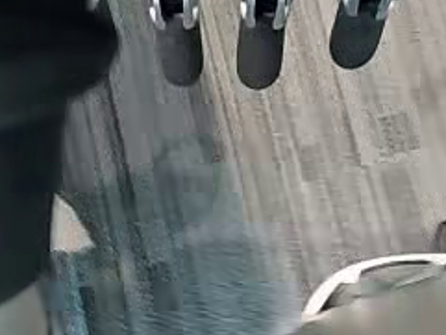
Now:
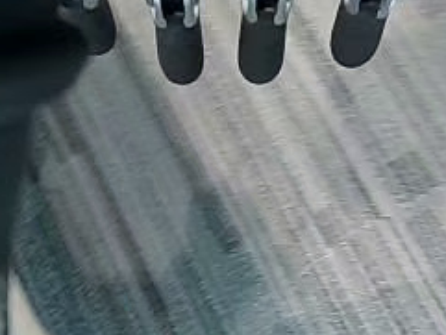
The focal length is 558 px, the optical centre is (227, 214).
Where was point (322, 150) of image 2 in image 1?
[325, 92]
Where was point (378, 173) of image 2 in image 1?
[369, 124]
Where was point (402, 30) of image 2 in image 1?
[427, 1]
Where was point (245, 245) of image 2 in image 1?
[229, 161]
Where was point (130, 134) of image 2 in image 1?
[146, 30]
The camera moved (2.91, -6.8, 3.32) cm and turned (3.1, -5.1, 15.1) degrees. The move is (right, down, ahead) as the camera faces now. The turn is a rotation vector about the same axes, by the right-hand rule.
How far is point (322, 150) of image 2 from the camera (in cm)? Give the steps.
Same point in image 1: (325, 92)
Lens distortion: small
Without the rotation = (325, 92) rotated by (-3.1, 5.1, -15.1) degrees = (343, 93)
Shift in y = 93 - 150 = -57 px
Pixels from centre = 93 - 214 = -121 px
Depth = (focal length · move down - pixels from centre · move ahead) / shift = (558 · (-6.8) - (-121) · 3.32) / (-57) = (-3794.4 - (-401.72)) / (-57) = -3392.68 / (-57) = 59.5 cm
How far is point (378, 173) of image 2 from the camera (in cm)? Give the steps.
Same point in image 1: (369, 124)
Lens distortion: small
Without the rotation = (369, 124) rotated by (-3.1, 5.1, -15.1) degrees = (396, 112)
Shift in y = 112 - 173 = -61 px
Pixels from centre = 112 - 214 = -102 px
Depth = (focal length · move down - pixels from centre · move ahead) / shift = (558 · (-6.8) - (-102) · 3.32) / (-61) = (-3794.4 - (-338.64)) / (-61) = -3455.76 / (-61) = 56.7 cm
